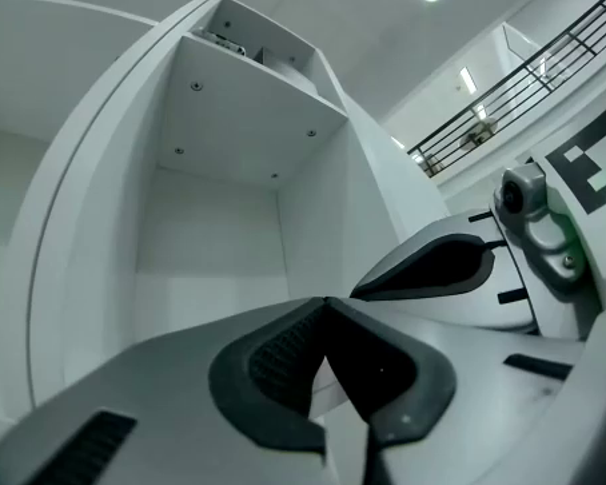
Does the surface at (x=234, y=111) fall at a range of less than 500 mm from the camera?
Yes
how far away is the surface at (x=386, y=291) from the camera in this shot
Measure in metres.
0.123 m
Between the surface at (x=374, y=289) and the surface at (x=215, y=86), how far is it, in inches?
11.7 in
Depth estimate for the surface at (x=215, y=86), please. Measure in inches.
8.2 in
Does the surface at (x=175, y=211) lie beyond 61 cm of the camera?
No
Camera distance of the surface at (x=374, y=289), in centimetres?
13.4 cm
